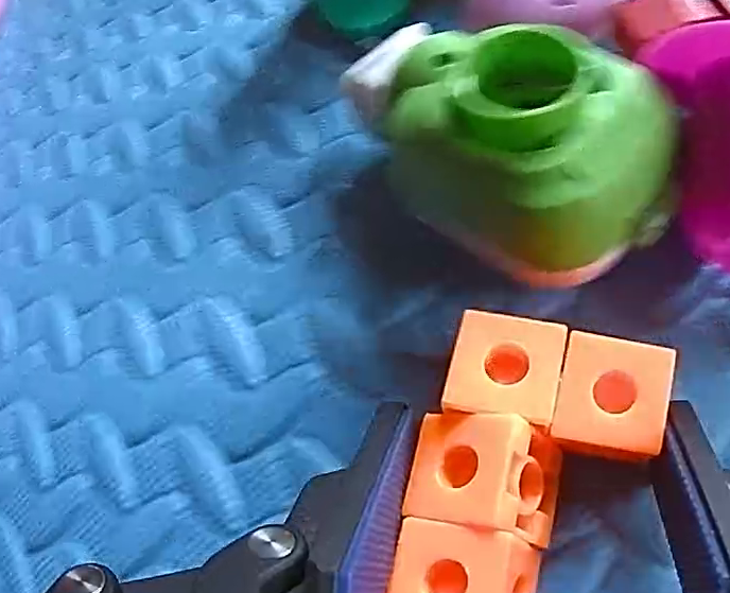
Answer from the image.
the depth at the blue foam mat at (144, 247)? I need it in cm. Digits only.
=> 18.9
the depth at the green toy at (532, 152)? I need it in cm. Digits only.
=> 11.7
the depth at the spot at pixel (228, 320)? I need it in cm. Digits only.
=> 16.6
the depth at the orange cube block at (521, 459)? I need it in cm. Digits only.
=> 10.5
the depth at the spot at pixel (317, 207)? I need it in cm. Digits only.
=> 17.5
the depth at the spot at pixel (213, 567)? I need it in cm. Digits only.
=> 8.0
